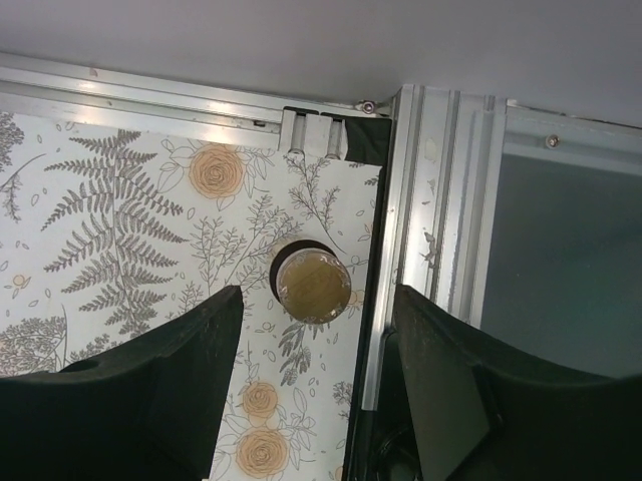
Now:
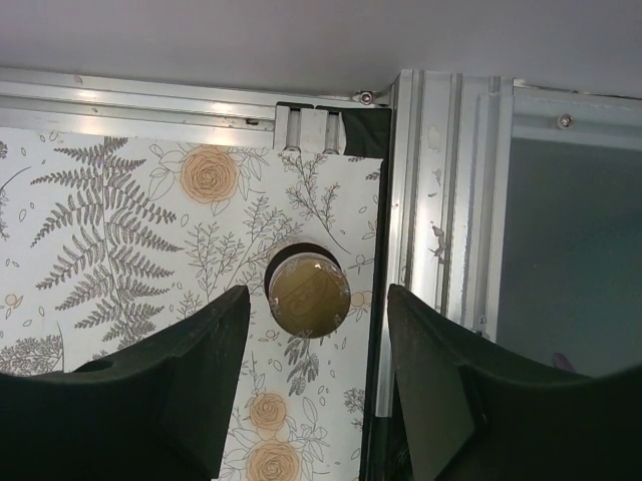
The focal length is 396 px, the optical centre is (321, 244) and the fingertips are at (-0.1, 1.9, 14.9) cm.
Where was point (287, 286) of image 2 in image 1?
[296, 275]
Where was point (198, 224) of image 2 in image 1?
[203, 218]
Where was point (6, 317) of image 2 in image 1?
[13, 296]
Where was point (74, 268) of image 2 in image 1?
[82, 253]
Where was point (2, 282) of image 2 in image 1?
[11, 262]
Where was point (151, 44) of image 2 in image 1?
[168, 45]
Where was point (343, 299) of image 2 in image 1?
[345, 290]
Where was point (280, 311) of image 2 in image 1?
[288, 298]
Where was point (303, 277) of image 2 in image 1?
[310, 268]
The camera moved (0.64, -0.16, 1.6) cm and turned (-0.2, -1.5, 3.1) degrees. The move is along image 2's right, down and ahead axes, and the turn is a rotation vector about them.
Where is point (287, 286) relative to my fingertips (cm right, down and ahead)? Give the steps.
Same point in image 1: (296, 275)
Lens distortion: small
With the camera's turn undone = (296, 275) rotated by (0.2, 1.5, -3.1) degrees = (308, 275)
Disparity in x = 308 - 287 = 21 px
Pixels from centre = 308 - 321 = -13 px
Depth = (focal length * move right - pixels from centre * move ahead) / disparity = (396 * 0.64 - (-13) * 1.6) / 21 = (253.44 - (-20.8)) / 21 = 274.24 / 21 = 13.1 cm
Right of the camera = (x - centre x) * depth / focal length = (287 - 321) * 13.1 / 396 = -1.1 cm
Down from the camera = (y - centre y) * depth / focal length = (286 - 244) * 13.1 / 396 = 1.4 cm
From the fingertips = (right, down, depth) - fingertips = (-1.1, 1.4, 13.1) - (-0.1, 1.9, 14.9) = (-1.0, -0.5, -1.8) cm
Would the fingertips close on that exact spot? no
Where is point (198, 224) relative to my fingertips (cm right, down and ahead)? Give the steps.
Same point in image 1: (203, 218)
Lens distortion: small
With the camera's turn undone = (203, 218) rotated by (0.2, 1.5, -3.1) degrees = (213, 223)
Disparity in x = 213 - 198 = 15 px
Pixels from centre = 213 - 321 = -108 px
Depth = (focal length * move right - pixels from centre * move ahead) / disparity = (396 * 0.64 - (-108) * 1.6) / 15 = (253.44 - (-172.8)) / 15 = 426.24 / 15 = 28.4 cm
Right of the camera = (x - centre x) * depth / focal length = (198 - 321) * 28.4 / 396 = -8.8 cm
Down from the camera = (y - centre y) * depth / focal length = (224 - 244) * 28.4 / 396 = -1.4 cm
From the fingertips = (right, down, depth) - fingertips = (-8.8, -1.4, 28.4) - (-0.1, 1.9, 14.9) = (-8.7, -3.3, 13.5) cm
Would the fingertips close on that exact spot? no
